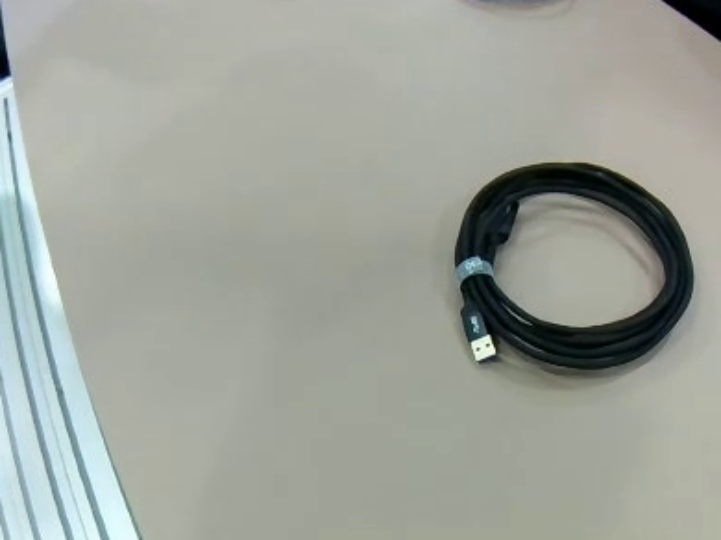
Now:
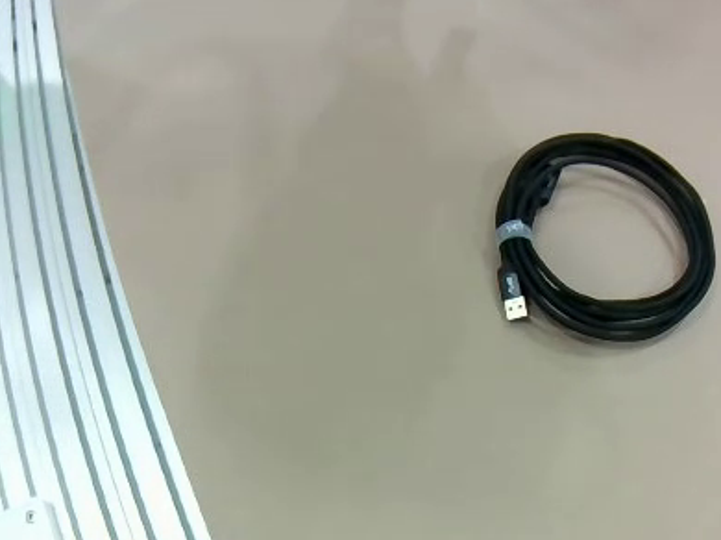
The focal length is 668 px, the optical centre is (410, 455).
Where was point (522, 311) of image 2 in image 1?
[490, 350]
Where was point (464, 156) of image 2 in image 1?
[418, 204]
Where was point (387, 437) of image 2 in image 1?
[356, 498]
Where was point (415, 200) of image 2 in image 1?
[369, 254]
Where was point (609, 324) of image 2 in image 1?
[585, 352]
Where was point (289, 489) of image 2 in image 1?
out of view
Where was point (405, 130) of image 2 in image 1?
[356, 186]
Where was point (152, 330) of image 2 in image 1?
[112, 411]
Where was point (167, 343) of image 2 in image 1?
[127, 422]
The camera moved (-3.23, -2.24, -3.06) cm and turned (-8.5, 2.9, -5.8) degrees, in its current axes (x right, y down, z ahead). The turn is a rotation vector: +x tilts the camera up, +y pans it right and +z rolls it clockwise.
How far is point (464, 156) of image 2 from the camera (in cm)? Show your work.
Same point in image 1: (418, 204)
Lens distortion: too large to triangulate
Depth ≈ 41.8 cm
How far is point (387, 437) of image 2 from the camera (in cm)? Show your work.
Same point in image 1: (356, 498)
Lens distortion: small
With the camera's turn undone = (356, 498) rotated by (8.5, -2.9, 5.8) degrees = (323, 391)
Shift in x = 323 - 387 = -64 px
Pixels from centre = 323 - 410 = -87 px
Depth = (focal length * move right - pixels from centre * move ahead) / shift = (668 * (-3.23) - (-87) * (-3.06)) / (-64) = (-2157.64 - 266.22) / (-64) = -2423.86 / (-64) = 37.9 cm
